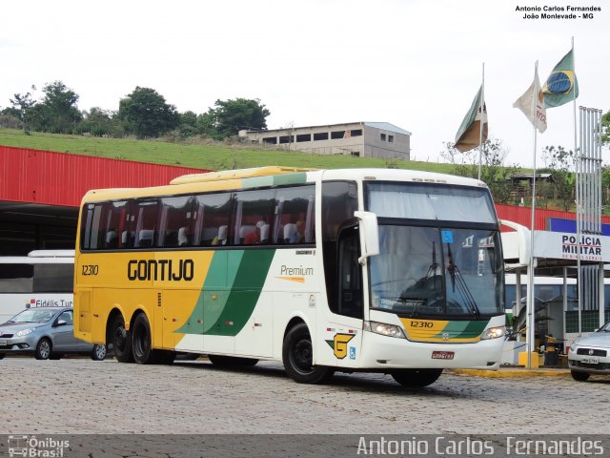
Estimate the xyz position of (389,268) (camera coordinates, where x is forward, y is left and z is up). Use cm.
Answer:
(1678, -128, -60)

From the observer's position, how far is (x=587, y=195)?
30.5 m

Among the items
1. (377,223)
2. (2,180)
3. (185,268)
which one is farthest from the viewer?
(2,180)

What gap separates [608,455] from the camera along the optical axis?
36.6 ft

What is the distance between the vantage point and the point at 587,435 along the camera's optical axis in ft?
41.6

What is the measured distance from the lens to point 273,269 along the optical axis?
1908 centimetres

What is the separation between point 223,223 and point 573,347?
7.63 meters

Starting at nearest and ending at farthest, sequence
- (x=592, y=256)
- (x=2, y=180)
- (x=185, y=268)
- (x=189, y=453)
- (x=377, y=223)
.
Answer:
(x=189, y=453) → (x=377, y=223) → (x=185, y=268) → (x=592, y=256) → (x=2, y=180)

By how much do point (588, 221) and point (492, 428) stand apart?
18562mm

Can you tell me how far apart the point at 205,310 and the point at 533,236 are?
8.46 meters

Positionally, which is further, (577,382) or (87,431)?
(577,382)

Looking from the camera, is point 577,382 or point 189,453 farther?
point 577,382

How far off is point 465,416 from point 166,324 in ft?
29.8

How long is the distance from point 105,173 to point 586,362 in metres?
23.8

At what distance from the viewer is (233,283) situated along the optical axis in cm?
2009

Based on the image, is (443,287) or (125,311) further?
(125,311)

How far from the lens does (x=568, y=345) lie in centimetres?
2777

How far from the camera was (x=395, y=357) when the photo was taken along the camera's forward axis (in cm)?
1656

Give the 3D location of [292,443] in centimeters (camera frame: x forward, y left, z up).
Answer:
(1118, 13, -216)

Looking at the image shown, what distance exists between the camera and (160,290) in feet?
72.6

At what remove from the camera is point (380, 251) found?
16.9m

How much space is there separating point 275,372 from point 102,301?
4.79 meters

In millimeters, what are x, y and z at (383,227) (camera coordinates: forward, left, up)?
(16984, -1208, 22)
